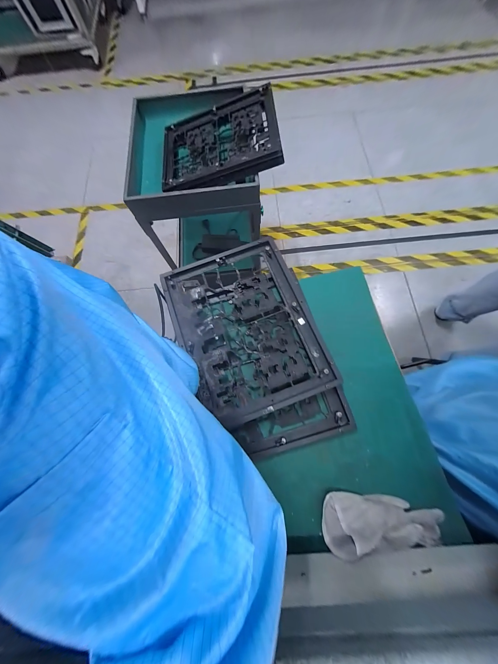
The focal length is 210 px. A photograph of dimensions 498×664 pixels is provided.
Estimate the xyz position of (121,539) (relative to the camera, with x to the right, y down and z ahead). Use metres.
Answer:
(-0.066, 0.108, 0.110)

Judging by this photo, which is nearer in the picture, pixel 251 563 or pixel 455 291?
pixel 251 563

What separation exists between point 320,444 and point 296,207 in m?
1.339

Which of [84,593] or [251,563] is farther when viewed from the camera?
[251,563]

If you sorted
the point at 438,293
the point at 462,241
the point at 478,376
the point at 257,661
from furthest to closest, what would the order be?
the point at 462,241
the point at 438,293
the point at 478,376
the point at 257,661

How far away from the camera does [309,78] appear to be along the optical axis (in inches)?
71.67

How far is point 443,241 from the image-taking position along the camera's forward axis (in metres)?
1.219

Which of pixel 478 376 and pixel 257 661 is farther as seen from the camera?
pixel 478 376

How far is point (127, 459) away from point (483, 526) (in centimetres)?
54.9

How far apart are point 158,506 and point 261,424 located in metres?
0.293

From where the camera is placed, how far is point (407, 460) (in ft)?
1.191

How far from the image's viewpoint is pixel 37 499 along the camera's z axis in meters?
0.092

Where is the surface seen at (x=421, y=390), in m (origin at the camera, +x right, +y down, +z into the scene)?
(0.480, 0.163, 0.593)

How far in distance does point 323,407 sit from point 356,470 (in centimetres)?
11.5

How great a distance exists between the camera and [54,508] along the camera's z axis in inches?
3.77

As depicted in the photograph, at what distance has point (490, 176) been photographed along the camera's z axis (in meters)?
1.332

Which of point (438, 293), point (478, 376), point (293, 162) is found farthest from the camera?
point (293, 162)

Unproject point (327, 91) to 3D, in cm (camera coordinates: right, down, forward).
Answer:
(65.1, -198.6, 175.5)

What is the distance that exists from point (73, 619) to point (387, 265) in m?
1.475

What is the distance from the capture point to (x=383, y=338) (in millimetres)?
432

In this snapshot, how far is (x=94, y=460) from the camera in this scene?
0.104 metres

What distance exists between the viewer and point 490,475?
30.1 cm

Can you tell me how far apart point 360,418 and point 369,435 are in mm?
30
